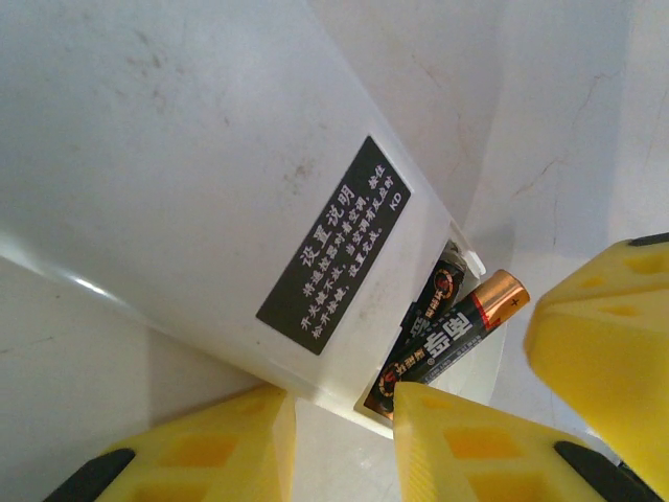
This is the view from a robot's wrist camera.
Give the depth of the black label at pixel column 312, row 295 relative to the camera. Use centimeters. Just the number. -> 7.0
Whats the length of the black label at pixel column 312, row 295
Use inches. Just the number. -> 1.5
